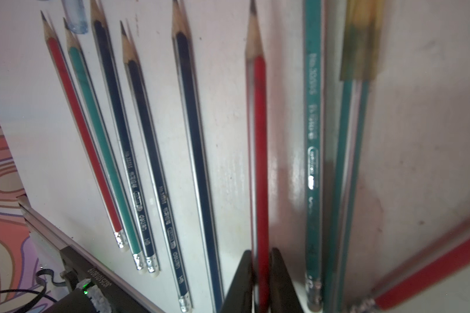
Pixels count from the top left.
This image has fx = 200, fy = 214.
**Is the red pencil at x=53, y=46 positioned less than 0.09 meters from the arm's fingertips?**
No.

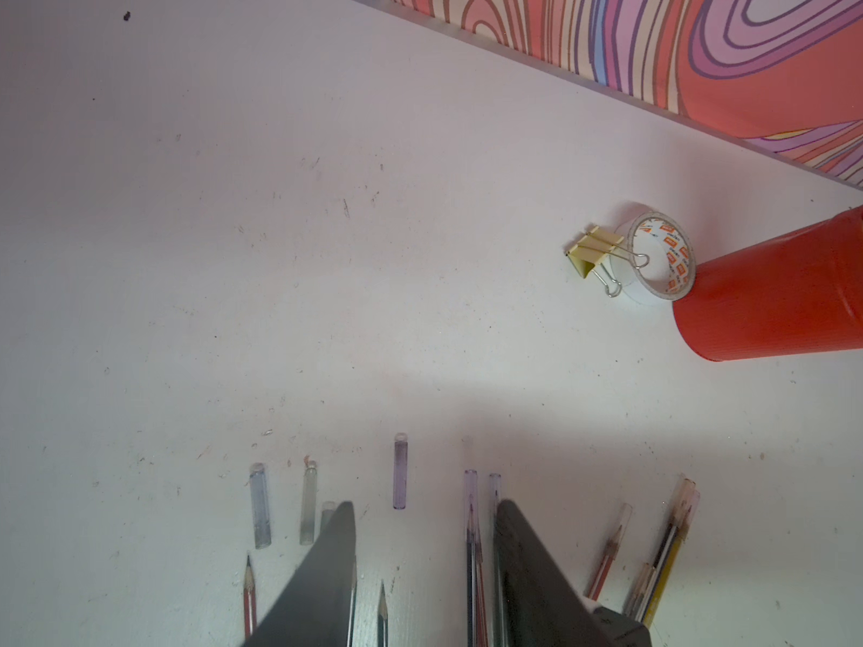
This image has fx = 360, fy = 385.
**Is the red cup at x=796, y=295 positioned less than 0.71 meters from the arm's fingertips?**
Yes.

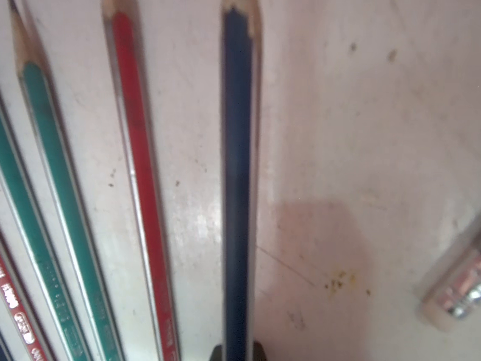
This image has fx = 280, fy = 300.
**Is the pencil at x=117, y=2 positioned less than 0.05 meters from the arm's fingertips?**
No.

